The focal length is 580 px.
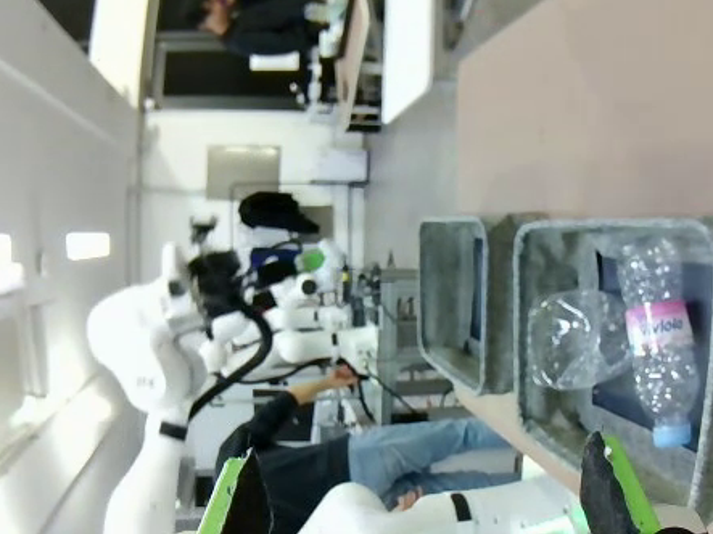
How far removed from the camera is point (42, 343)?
3.228 metres

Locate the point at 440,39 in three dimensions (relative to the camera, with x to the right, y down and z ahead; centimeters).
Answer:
(25.7, -73.2, 177.5)

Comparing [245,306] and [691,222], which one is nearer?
[691,222]

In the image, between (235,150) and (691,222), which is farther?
(235,150)

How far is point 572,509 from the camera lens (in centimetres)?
84.5

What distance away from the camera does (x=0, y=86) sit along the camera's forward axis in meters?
2.675

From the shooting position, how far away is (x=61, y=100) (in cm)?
360.0

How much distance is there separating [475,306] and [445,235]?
12.5cm

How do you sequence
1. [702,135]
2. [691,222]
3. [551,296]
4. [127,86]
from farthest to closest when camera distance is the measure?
[127,86] > [551,296] > [702,135] > [691,222]

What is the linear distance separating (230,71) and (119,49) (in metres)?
1.231

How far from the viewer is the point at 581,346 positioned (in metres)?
0.527

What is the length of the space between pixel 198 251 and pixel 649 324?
600mm

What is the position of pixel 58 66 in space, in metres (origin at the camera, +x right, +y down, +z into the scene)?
(-2.035, -1.378, 3.493)

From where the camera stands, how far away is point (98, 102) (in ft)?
14.635

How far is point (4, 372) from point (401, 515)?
2658 mm

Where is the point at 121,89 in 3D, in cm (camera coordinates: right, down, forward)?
(-242.4, -183.9, 554.1)

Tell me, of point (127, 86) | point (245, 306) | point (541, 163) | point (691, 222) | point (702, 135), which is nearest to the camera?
point (691, 222)

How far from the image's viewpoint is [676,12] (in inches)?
16.89

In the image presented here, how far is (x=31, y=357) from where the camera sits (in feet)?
9.950

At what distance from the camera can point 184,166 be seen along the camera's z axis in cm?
575.3

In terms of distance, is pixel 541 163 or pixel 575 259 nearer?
pixel 575 259

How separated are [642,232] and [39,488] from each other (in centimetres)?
336.7

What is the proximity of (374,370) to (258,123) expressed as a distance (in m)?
4.214
